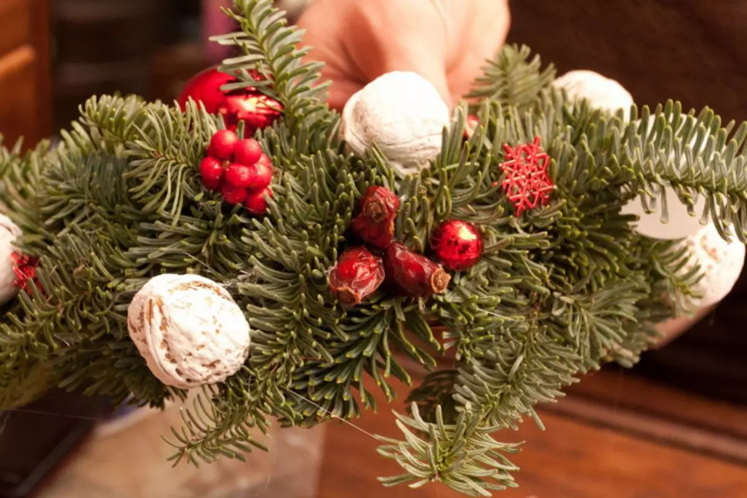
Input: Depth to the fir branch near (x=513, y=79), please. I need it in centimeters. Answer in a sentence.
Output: The fir branch near (x=513, y=79) sits 43.0 cm from the camera.
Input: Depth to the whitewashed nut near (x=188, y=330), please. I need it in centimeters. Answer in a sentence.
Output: The whitewashed nut near (x=188, y=330) sits 33.0 cm from the camera.
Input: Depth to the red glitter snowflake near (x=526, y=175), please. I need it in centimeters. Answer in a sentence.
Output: The red glitter snowflake near (x=526, y=175) sits 36.3 cm from the camera.
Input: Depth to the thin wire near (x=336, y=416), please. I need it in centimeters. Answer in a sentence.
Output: The thin wire near (x=336, y=416) sits 35.4 cm from the camera.
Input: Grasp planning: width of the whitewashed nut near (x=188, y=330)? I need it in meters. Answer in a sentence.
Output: Width-wise, the whitewashed nut near (x=188, y=330) comes in at 0.033 m.
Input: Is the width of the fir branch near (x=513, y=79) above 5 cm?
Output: nope
